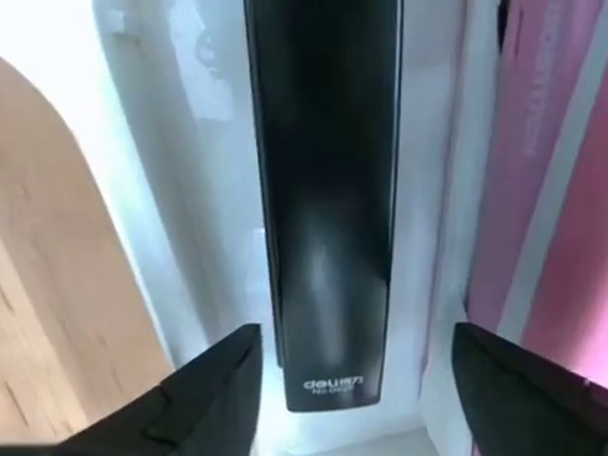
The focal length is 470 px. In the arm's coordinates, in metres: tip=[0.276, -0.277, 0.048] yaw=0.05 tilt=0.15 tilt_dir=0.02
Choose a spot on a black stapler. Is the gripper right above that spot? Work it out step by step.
Black stapler: at (324, 204)
Where the gripper would land: (357, 326)
Error right in the picture ≈ -0.009 m
Error up in the picture ≈ 0.032 m
Picture right, in the arm's axes = (cos(yaw), sin(yaw)) = (cos(0.05), sin(0.05)) = (0.999, 0.050)
Picture up, in the arm's axes = (-sin(yaw), cos(yaw)) = (-0.050, 0.999)
Move = error right · picture right + error up · picture up = -0.009 · (0.999, 0.050) + 0.032 · (-0.050, 0.999) = (-0.011, 0.032) m
Goal = tip + move = (0.276, -0.277) + (-0.011, 0.032) = (0.265, -0.245) m
Length of the move = √((-0.011)² + 0.032²) = 0.034 m
Lined up (within 0.02 m)? 0.034 ≥ 0.02, so no
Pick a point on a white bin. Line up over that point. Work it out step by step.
White bin: at (174, 217)
Where the gripper would land: (357, 326)
Error right in the picture ≈ -0.048 m
Error up in the picture ≈ 0.018 m
Picture right, in the arm's axes = (cos(yaw), sin(yaw)) = (cos(0.05), sin(0.05)) = (0.999, 0.050)
Picture up, in the arm's axes = (-sin(yaw), cos(yaw)) = (-0.050, 0.999)
Move = error right · picture right + error up · picture up = -0.048 · (0.999, 0.050) + 0.018 · (-0.050, 0.999) = (-0.049, 0.016) m
Goal = tip + move = (0.276, -0.277) + (-0.049, 0.016) = (0.227, -0.261) m
Length of the move = √((-0.049)² + 0.016²) = 0.052 m
Lined up before the move (within 0.02 m)? 0.052 ≥ 0.02, so no
